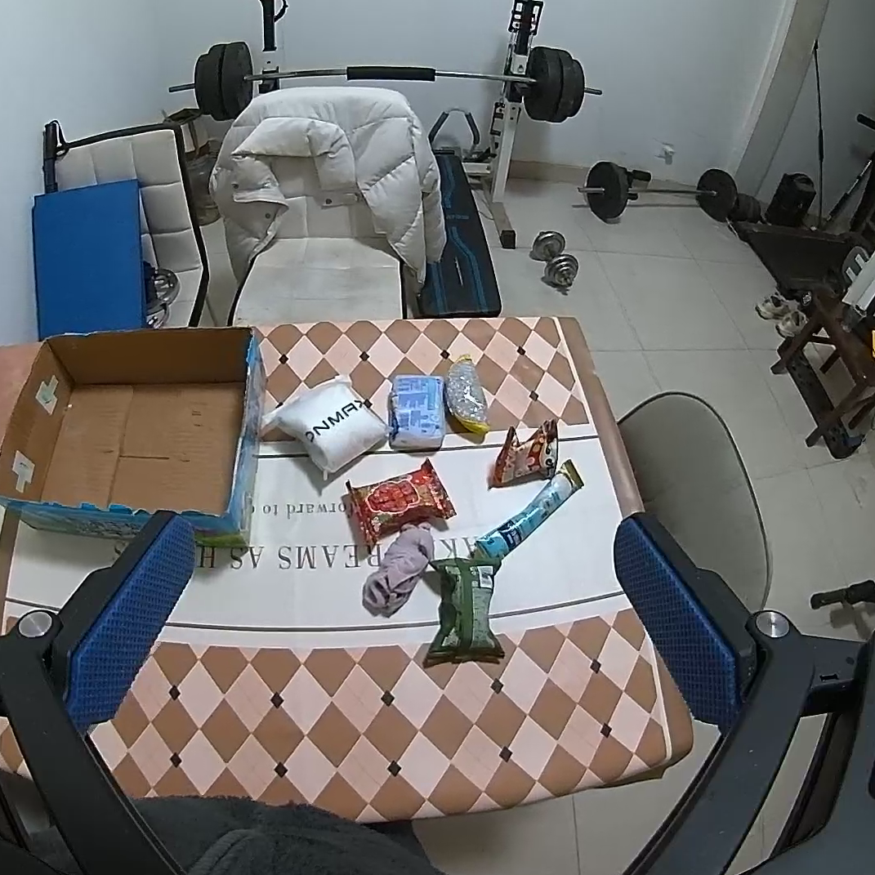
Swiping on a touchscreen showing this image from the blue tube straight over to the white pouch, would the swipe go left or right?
left

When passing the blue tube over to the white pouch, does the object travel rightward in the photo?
no

